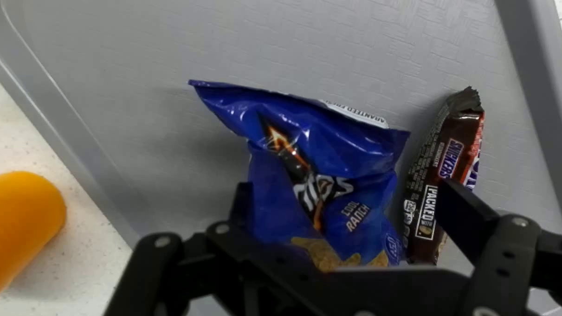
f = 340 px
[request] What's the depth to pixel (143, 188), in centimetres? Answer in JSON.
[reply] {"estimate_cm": 24.8}
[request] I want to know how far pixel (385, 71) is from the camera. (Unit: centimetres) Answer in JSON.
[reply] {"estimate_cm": 21.2}
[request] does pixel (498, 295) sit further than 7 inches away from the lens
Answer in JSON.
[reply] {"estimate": false}
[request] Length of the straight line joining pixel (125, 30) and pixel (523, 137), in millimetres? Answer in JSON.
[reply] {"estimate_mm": 265}
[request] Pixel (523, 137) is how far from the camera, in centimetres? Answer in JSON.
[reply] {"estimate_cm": 22.2}
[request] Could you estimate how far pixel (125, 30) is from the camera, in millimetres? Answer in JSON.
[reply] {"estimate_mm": 211}
